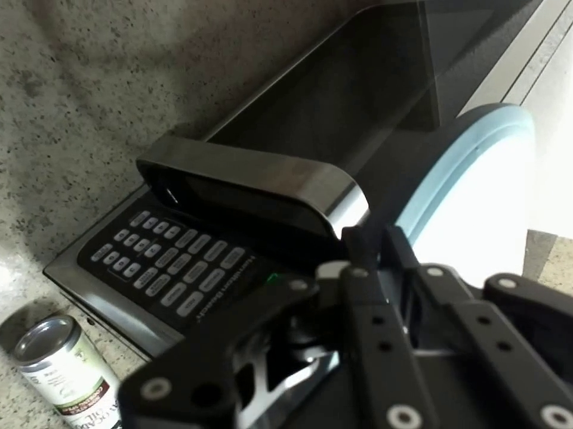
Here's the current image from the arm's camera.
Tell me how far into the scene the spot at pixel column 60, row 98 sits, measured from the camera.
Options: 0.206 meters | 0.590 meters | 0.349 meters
0.349 meters
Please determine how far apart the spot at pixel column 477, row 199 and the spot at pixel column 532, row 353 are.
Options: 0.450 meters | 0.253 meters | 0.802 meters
0.253 meters
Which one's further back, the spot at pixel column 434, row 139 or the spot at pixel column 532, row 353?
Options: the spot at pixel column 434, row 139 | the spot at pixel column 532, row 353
the spot at pixel column 434, row 139
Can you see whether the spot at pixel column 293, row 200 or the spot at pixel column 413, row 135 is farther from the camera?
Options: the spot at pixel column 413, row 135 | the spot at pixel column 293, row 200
the spot at pixel column 413, row 135
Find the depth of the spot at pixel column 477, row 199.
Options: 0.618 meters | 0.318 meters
0.318 meters
